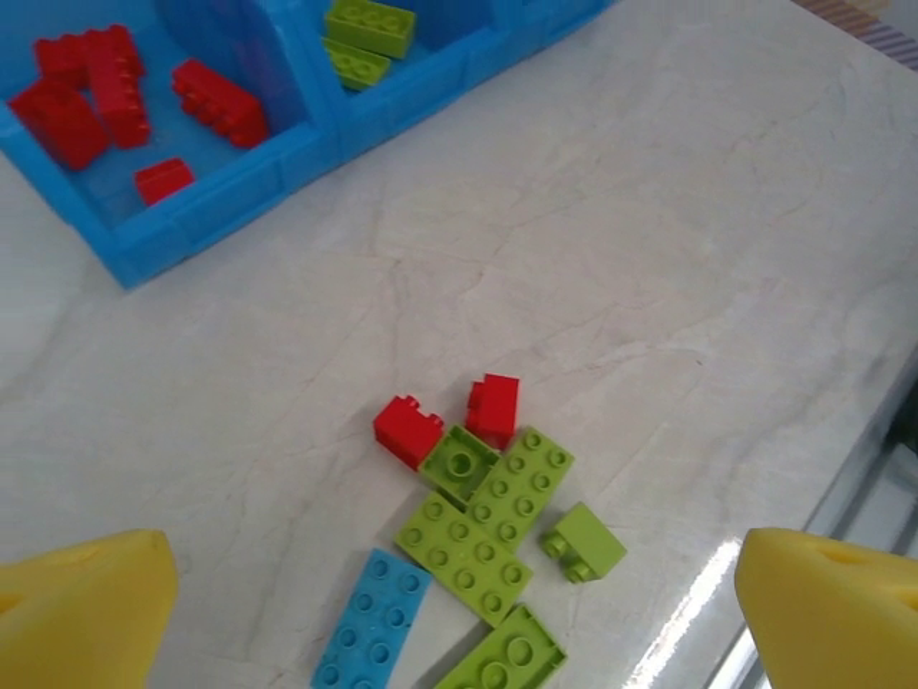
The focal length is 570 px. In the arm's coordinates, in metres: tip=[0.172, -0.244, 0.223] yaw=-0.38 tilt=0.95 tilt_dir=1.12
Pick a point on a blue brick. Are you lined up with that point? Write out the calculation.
Blue brick: pixel (377, 617)
Spot straight below the gripper: (414, 617)
Gap right in the image ≈ -0.017 m
Gap up in the image ≈ 0.000 m
Image right, in the arm's axes = (cos(yaw), sin(yaw)) = (cos(-0.38), sin(-0.38)) = (0.929, -0.371)
Image up, in the arm's axes = (-sin(yaw), cos(yaw)) = (0.371, 0.929)
Move = gap right × image right + gap up × image up = -0.017 × (0.929, -0.371) + 0.000 × (0.371, 0.929) = (-0.016, 0.006) m
Goal = tip + move = (0.172, -0.244) + (-0.016, 0.006) = (0.156, -0.238) m
Distance to move = √((-0.016)² + 0.006²) = 0.017 m
Lined up (within 0.02 m)? 0.017 < 0.02, so yes
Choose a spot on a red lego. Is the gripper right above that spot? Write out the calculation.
Red lego: pixel (409, 434)
Spot straight below the gripper: (414, 617)
Gap right in the image ≈ -0.005 m
Gap up in the image ≈ 0.083 m
Image right, in the arm's axes = (cos(yaw), sin(yaw)) = (cos(-0.38), sin(-0.38)) = (0.929, -0.371)
Image up, in the arm's axes = (-sin(yaw), cos(yaw)) = (0.371, 0.929)
Move = gap right × image right + gap up × image up = -0.005 × (0.929, -0.371) + 0.083 × (0.371, 0.929) = (0.026, 0.079) m
Goal = tip + move = (0.172, -0.244) + (0.026, 0.079) = (0.198, -0.165) m
Distance to move = √(0.026² + 0.079²) = 0.083 m
Lined up (within 0.02 m)? 0.083 ≥ 0.02, so no
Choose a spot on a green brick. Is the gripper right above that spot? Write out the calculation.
Green brick: pixel (485, 577)
Spot straight below the gripper: (414, 617)
Gap right in the image ≈ 0.033 m
Gap up in the image ≈ 0.017 m
Image right, in the arm's axes = (cos(yaw), sin(yaw)) = (cos(-0.38), sin(-0.38)) = (0.929, -0.371)
Image up, in the arm's axes = (-sin(yaw), cos(yaw)) = (0.371, 0.929)
Move = gap right × image right + gap up × image up = 0.033 × (0.929, -0.371) + 0.017 × (0.371, 0.929) = (0.037, 0.004) m
Goal = tip + move = (0.172, -0.244) + (0.037, 0.004) = (0.209, -0.240) m
Distance to move = √(0.037² + 0.004²) = 0.037 m
Lined up (within 0.02 m)? 0.037 ≥ 0.02, so no
